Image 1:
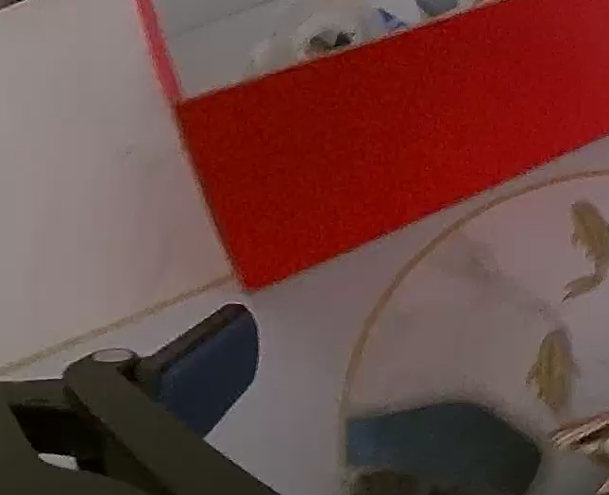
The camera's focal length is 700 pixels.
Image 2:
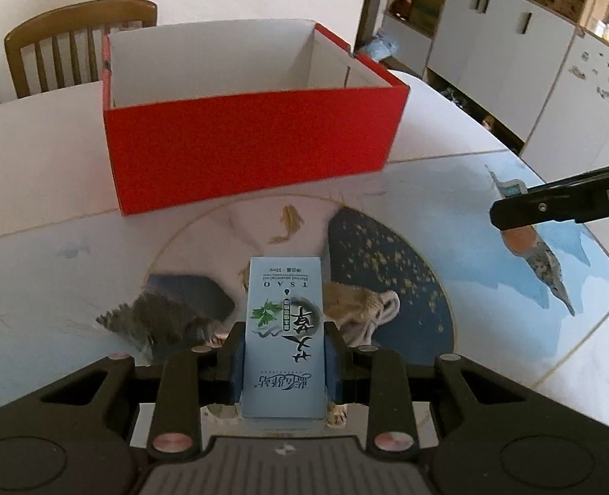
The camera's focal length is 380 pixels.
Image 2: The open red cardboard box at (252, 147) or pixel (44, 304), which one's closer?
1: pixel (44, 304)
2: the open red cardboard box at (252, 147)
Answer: 1
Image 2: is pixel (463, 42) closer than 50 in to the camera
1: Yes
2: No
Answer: 2
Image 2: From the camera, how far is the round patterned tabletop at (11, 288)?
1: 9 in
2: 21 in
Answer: 1
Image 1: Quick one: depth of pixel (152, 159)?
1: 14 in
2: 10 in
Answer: 1
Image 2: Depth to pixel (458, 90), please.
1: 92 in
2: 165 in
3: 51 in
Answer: 1
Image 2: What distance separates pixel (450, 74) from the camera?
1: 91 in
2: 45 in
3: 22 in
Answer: 1
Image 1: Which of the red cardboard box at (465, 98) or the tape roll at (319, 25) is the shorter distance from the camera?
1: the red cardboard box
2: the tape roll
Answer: 1
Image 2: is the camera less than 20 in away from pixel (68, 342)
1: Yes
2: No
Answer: 1
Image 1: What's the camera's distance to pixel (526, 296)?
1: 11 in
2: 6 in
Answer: 1
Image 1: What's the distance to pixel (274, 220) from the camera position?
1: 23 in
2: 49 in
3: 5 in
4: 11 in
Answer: 4
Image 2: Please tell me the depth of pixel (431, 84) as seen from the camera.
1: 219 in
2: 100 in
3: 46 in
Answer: 2
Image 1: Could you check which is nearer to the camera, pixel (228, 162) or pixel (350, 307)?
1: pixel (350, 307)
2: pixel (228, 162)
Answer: 2
